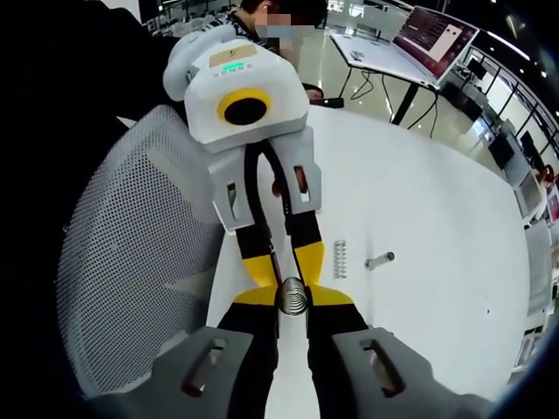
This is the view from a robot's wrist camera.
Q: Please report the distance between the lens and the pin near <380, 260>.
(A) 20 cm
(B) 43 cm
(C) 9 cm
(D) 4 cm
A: (A) 20 cm
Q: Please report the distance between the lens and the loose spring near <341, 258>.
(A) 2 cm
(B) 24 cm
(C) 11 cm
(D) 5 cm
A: (B) 24 cm
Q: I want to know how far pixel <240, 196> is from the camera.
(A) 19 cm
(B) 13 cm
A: (B) 13 cm
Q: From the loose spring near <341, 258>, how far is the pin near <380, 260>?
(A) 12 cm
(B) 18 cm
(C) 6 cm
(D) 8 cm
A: (C) 6 cm
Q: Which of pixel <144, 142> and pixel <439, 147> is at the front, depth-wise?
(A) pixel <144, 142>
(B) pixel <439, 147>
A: (A) pixel <144, 142>
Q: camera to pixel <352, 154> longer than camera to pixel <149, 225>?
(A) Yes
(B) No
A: (A) Yes
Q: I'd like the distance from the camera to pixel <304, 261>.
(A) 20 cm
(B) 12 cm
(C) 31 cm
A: (B) 12 cm
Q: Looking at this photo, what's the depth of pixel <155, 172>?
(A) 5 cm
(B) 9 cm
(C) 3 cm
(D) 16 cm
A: (D) 16 cm
